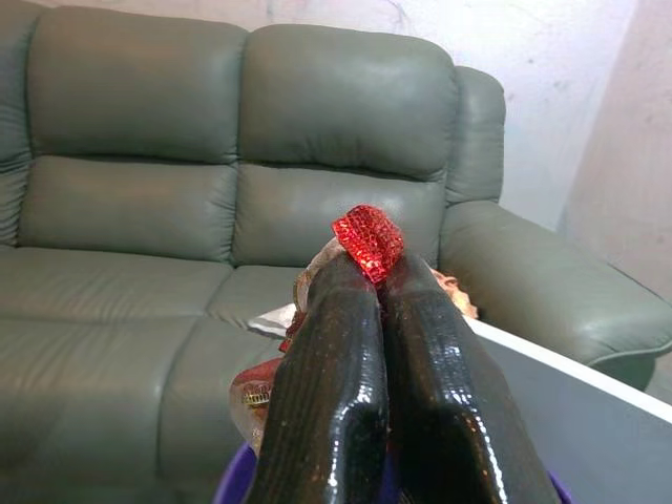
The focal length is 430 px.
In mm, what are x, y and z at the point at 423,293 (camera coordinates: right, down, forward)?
(15, 8, 72)

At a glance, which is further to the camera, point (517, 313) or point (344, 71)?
point (344, 71)

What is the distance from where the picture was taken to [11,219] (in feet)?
3.22

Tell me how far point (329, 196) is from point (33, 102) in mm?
710

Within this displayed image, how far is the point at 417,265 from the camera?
0.270 feet

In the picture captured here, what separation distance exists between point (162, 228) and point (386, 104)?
593mm

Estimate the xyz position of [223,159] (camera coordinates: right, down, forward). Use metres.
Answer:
(-0.272, -0.211, 1.027)

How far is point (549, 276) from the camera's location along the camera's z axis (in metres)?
0.82

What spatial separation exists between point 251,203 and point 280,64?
1.066ft

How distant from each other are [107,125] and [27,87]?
199mm

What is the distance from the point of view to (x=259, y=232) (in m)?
0.99

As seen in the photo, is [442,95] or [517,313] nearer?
[517,313]

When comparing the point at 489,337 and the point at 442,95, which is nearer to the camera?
the point at 489,337

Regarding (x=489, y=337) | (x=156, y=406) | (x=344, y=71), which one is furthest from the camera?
(x=344, y=71)

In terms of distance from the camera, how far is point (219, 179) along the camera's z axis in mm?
1023

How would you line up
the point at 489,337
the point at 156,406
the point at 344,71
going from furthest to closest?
the point at 344,71
the point at 156,406
the point at 489,337

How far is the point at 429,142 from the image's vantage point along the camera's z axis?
40.46 inches

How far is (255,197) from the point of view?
1.01 metres

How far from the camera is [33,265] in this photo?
2.959 feet

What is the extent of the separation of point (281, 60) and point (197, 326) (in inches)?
24.37

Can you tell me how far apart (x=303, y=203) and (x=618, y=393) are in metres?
0.73

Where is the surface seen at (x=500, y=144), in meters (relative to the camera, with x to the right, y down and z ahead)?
(0.436, -0.271, 1.124)

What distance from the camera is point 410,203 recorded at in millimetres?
1036
